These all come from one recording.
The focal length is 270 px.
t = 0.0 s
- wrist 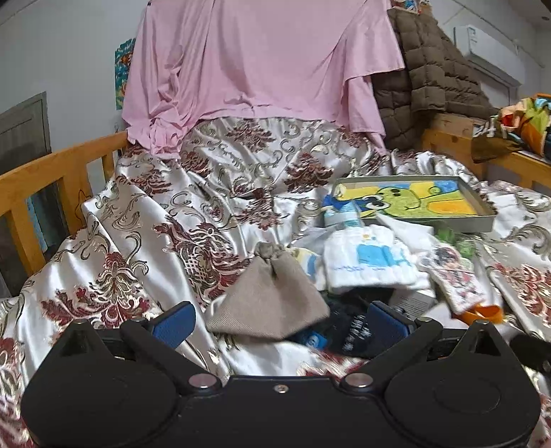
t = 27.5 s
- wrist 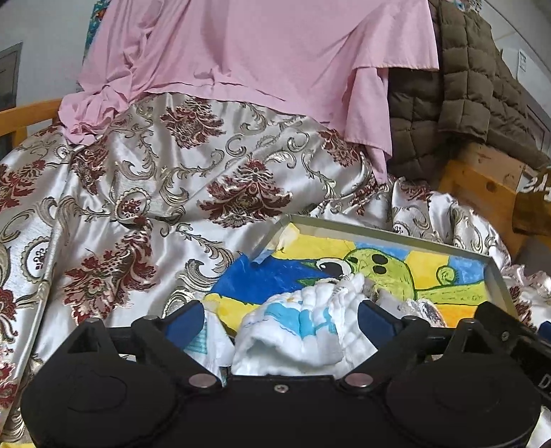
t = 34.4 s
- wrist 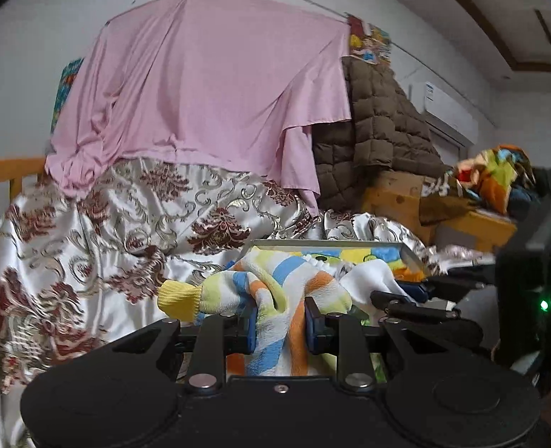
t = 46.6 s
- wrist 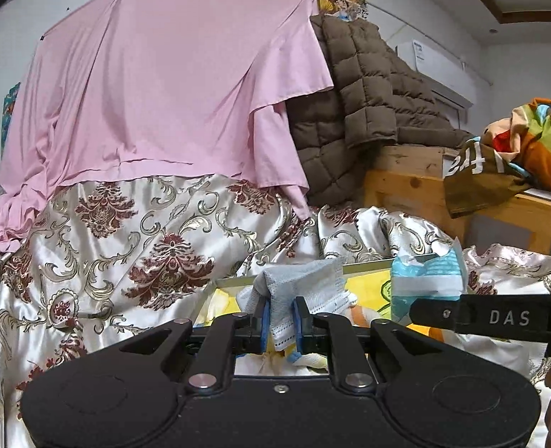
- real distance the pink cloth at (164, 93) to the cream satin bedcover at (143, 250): 0.667 metres
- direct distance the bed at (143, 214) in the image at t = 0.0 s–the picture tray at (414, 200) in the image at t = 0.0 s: 0.575 metres
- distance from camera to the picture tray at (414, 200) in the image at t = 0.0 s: 0.582 metres
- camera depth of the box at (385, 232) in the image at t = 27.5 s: 0.389 metres
